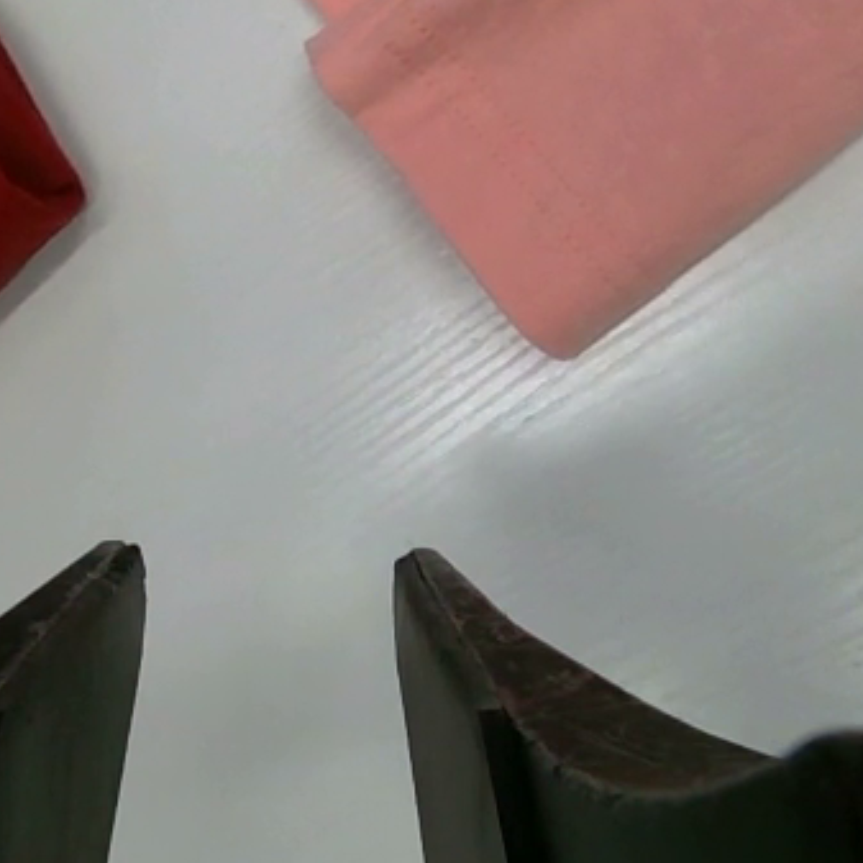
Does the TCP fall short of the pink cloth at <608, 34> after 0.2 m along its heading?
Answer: No.
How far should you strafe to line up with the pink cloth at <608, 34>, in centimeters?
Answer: 6.9 cm right.
